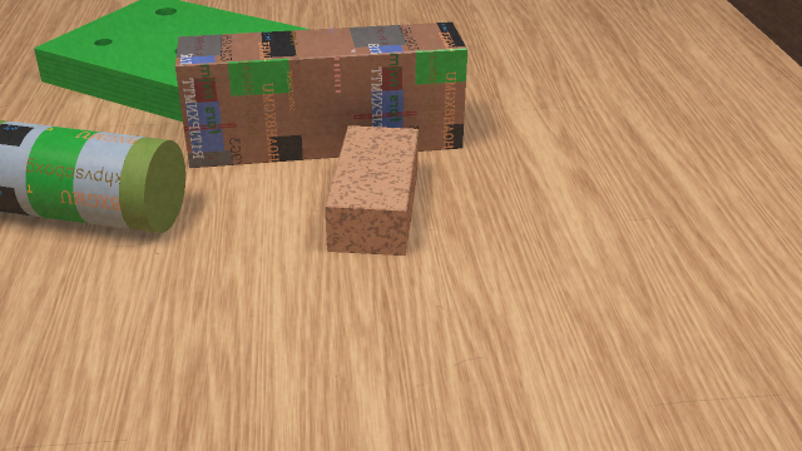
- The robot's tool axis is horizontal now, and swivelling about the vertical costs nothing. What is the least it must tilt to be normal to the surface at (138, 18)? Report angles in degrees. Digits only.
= 90
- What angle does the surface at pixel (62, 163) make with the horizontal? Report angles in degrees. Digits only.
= 44
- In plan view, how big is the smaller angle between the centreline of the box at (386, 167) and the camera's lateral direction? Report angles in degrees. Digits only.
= 85
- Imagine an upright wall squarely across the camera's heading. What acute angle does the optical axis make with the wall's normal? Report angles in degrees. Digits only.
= 34
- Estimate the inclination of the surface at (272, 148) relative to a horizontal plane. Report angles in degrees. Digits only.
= 90
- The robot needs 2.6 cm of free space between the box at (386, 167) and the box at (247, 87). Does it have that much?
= no
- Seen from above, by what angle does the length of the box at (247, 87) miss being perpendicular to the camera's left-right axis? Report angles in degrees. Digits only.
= 81
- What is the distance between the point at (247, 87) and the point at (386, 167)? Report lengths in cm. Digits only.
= 10.7
